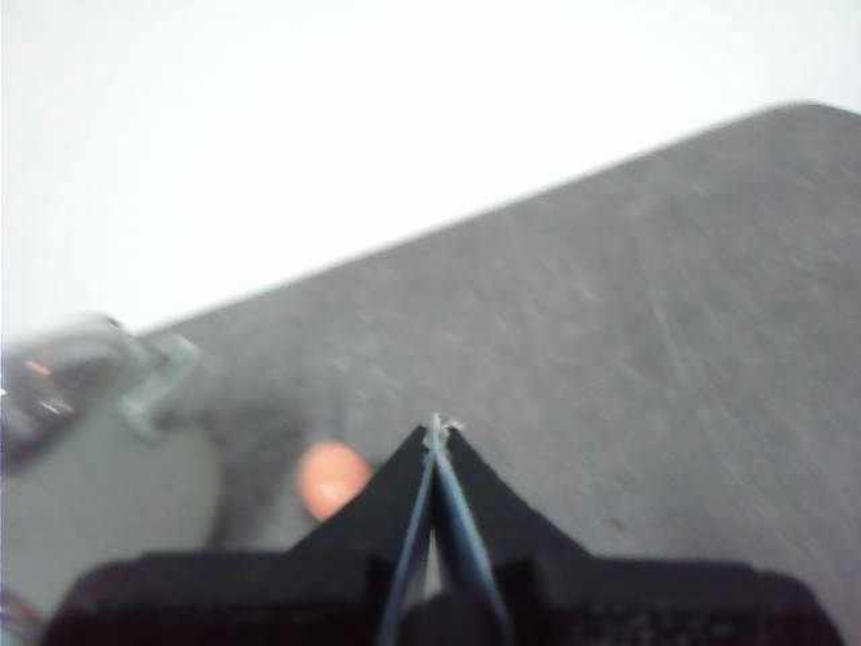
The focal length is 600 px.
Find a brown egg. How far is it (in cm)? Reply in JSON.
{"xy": [332, 474], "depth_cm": 36.3}
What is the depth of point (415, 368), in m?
0.499
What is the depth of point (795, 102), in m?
0.709
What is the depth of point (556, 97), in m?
0.712
